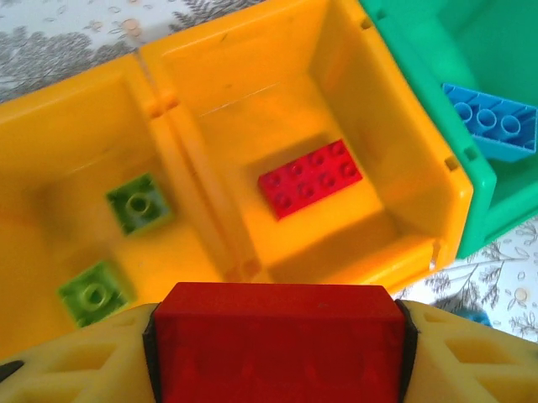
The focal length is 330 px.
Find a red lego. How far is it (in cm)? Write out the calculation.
Position in the image: (277, 319)
Edge pixels: (143, 342), (417, 342)
Apparent size = 417 - 143 = 274 px
Real size ≈ 5.6 cm
Depth = focal length × real size / apparent size = 330 × 5.6 / 274 = 6.7 cm
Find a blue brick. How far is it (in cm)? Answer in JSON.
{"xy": [492, 129], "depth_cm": 20.6}
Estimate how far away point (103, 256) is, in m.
0.216
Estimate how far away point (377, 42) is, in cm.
17.4
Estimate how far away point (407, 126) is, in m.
0.173
